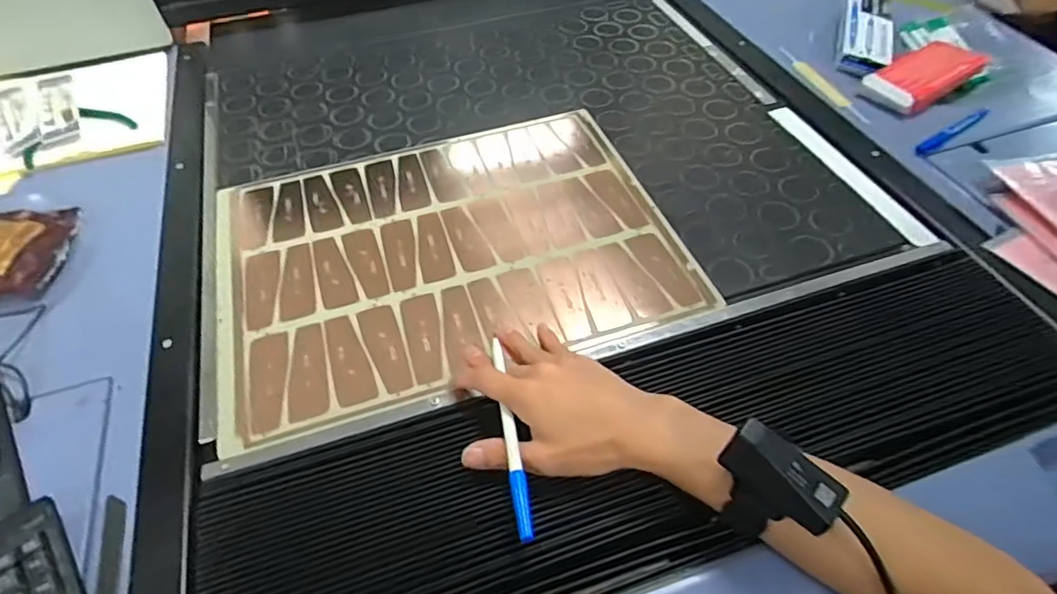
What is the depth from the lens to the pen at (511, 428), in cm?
44.9
